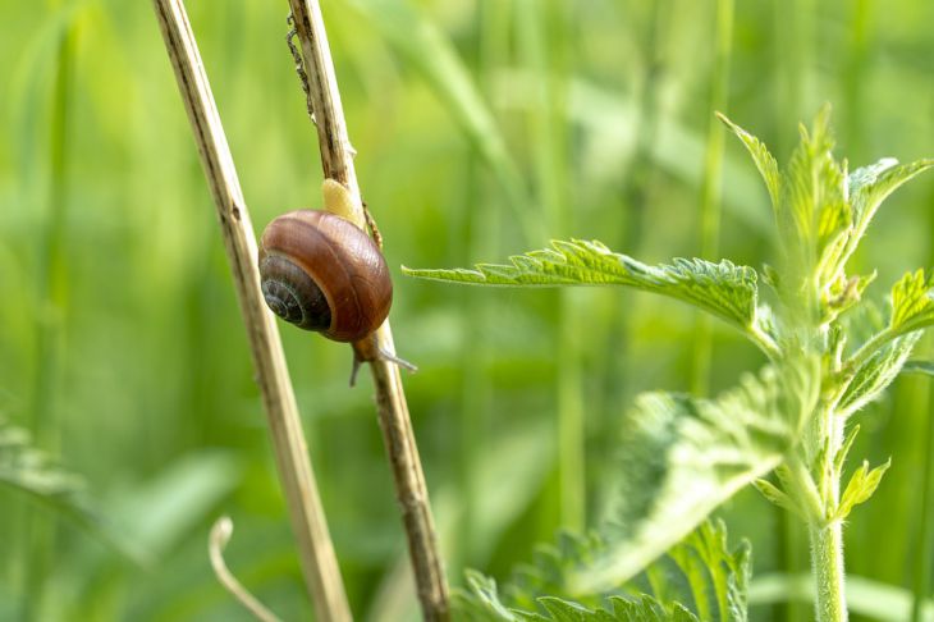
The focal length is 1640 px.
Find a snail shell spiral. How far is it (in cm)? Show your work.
Location: (324, 275)
Opposite edges: (266, 227), (381, 323)
Size in the image = sqrt((381 - 266)**2 + (323 - 227)**2) = 150 px
Physical size ~ 2.1 cm
Depth = focal length * physical size / size in the image = 1640 * 2.1 / 150 = 23.0 cm
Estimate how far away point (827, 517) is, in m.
0.19
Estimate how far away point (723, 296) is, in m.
0.18
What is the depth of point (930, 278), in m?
0.19
